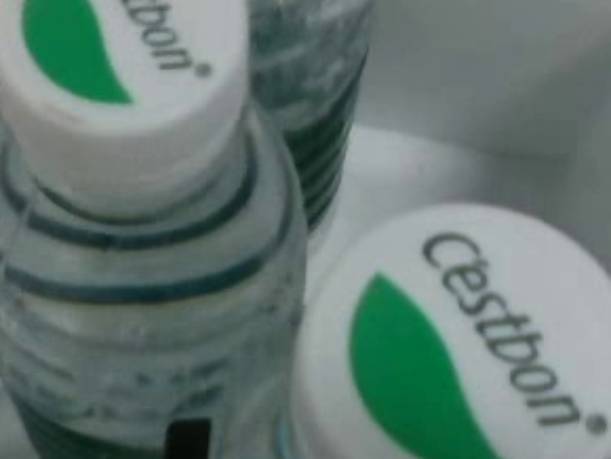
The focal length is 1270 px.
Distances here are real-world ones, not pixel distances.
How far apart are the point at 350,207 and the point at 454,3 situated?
0.071 metres

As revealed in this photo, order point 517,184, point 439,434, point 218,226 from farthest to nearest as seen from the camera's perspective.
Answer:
1. point 517,184
2. point 218,226
3. point 439,434

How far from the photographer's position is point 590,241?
0.310 m

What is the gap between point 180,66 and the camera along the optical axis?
15.3 cm

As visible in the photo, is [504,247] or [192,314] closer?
[504,247]

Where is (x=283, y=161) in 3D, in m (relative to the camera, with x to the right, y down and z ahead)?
(-0.003, -0.011, 0.199)

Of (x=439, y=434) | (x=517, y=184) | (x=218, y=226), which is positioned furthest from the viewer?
(x=517, y=184)

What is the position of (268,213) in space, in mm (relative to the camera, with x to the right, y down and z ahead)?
(-5, -2, 191)

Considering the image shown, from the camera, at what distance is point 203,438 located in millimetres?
165

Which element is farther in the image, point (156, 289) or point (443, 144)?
point (443, 144)

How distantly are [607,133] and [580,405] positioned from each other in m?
0.196

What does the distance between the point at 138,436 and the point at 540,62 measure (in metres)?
0.153

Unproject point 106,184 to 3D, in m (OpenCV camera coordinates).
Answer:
(-0.025, -0.006, 0.162)

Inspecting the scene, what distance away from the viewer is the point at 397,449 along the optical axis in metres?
0.130

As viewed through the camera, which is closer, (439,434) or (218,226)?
(439,434)

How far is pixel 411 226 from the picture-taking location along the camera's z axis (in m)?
0.142

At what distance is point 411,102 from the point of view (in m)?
0.350

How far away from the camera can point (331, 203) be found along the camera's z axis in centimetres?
32.1

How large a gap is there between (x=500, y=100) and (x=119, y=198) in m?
0.191

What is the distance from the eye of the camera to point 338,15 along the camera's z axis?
234 mm

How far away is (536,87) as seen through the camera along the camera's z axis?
332mm

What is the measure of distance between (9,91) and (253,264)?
53mm
